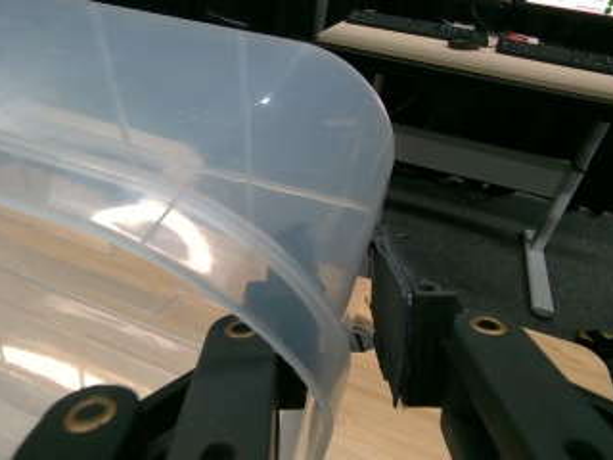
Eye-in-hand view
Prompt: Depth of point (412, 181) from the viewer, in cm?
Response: ~203.6 cm

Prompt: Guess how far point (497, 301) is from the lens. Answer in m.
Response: ~1.421 m

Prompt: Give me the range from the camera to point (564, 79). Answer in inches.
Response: ~38.8 in

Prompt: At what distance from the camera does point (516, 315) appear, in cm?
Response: ~138.0 cm

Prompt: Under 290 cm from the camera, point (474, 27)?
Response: Yes

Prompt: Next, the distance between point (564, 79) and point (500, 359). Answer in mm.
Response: ~1161 mm

